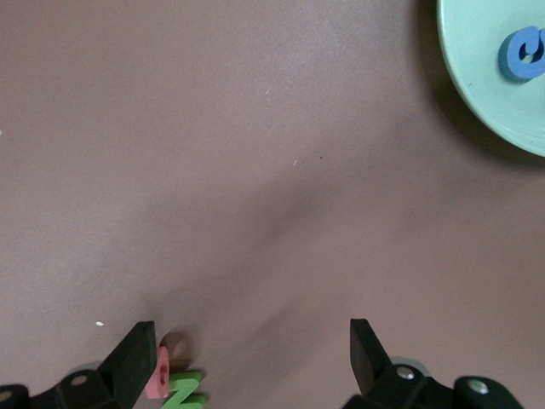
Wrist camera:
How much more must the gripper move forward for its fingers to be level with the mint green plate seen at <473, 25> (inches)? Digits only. 2.6
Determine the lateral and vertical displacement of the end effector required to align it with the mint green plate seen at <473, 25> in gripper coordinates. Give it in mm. right by 140, up by 169
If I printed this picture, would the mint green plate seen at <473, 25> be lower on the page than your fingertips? no
